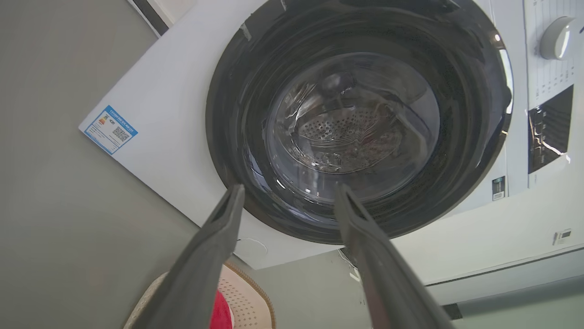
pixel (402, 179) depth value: 16.8 inches
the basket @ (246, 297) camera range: 20.0 inches
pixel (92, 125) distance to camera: 16.4 inches
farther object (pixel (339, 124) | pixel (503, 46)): pixel (339, 124)
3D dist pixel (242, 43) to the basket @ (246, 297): 20.5 inches
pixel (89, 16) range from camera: 23.4 inches
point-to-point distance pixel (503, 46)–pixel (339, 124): 9.6 inches
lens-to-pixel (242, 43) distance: 11.4 inches
